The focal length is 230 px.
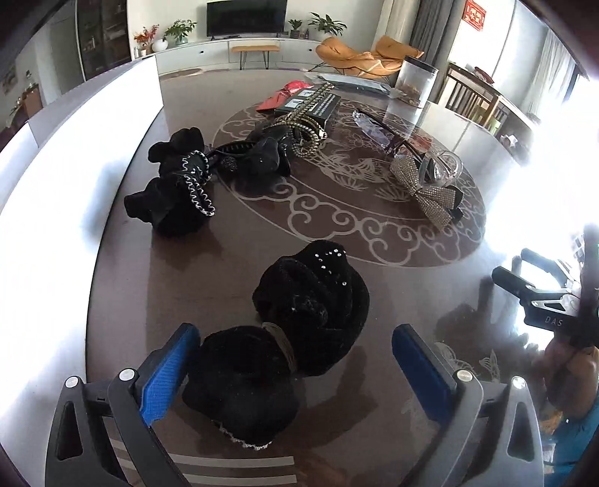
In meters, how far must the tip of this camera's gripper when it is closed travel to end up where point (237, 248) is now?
0.062

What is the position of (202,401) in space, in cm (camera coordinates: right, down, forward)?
(-4.0, 6.2, 8.2)

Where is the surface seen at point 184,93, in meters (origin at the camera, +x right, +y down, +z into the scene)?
(-0.197, -0.300, 0.302)

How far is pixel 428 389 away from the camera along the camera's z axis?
6.6 centimetres

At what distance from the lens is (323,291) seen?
108 millimetres

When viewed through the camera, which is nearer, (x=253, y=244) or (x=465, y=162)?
(x=253, y=244)

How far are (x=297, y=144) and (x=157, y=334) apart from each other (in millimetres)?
202

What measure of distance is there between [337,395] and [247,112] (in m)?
0.324

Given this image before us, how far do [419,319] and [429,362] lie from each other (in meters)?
0.079

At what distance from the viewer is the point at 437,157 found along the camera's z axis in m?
0.172

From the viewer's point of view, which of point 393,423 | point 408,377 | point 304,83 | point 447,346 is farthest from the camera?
point 304,83

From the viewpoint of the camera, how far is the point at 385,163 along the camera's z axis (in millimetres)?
230

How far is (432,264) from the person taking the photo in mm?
168

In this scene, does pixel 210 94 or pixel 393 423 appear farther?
pixel 210 94

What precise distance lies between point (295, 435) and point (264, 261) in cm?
11.1

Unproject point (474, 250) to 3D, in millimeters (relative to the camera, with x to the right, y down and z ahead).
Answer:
(187, -10, 184)

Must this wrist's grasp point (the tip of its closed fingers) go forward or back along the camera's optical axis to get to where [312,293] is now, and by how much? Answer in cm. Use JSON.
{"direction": "back", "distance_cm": 2.4}

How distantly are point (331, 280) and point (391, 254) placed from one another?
0.082 m

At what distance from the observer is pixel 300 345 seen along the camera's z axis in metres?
0.105

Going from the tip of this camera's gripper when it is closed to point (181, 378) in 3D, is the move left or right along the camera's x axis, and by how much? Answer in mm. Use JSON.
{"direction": "left", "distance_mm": 51}

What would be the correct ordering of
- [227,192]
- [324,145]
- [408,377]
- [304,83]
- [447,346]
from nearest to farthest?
1. [408,377]
2. [447,346]
3. [227,192]
4. [324,145]
5. [304,83]

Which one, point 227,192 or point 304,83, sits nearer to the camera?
point 227,192

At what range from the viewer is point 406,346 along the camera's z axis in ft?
0.297

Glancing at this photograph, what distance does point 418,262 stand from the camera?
167mm

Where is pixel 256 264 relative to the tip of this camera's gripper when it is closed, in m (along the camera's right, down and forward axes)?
(-0.024, -0.032, 0.020)

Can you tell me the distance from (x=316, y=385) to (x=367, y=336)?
4.4 cm

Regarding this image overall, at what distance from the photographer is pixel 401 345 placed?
97mm
